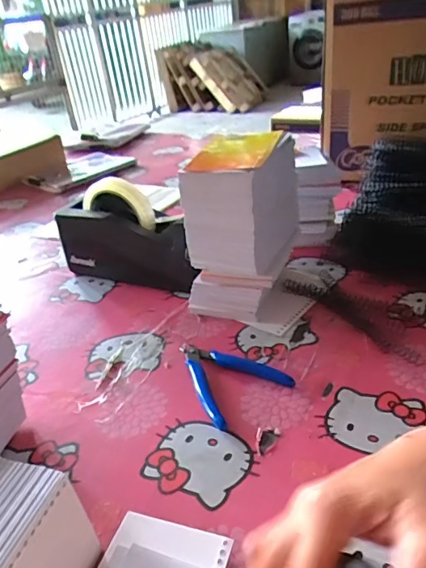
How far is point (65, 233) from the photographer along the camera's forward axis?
643 millimetres

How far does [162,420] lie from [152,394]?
0.036 meters

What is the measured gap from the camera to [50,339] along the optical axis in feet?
1.821

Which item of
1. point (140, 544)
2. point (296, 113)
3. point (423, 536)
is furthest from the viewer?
point (296, 113)

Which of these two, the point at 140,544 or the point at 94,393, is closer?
the point at 140,544

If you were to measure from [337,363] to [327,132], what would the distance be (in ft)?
1.710

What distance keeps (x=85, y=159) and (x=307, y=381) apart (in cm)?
92.9

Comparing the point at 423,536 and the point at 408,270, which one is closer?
the point at 423,536

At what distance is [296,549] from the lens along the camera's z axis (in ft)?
0.729

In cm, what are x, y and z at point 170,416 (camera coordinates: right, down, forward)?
(-3.8, 11.9, 43.2)

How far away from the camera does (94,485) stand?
37.6cm

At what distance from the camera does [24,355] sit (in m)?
0.531

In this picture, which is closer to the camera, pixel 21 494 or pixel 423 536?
pixel 423 536

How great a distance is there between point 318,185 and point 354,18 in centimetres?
31.0

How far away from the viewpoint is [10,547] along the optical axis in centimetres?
25.5

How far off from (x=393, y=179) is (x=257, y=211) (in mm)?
330

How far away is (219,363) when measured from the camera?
0.479 meters

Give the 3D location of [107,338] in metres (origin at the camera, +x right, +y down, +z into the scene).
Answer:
(-0.118, 0.062, 0.542)

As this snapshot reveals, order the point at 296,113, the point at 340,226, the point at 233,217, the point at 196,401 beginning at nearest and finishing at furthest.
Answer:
the point at 196,401, the point at 233,217, the point at 340,226, the point at 296,113

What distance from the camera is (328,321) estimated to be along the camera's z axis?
1.735ft

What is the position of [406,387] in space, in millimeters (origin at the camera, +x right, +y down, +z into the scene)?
(174, 93, 437)

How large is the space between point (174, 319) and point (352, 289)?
210 millimetres

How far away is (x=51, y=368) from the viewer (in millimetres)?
512
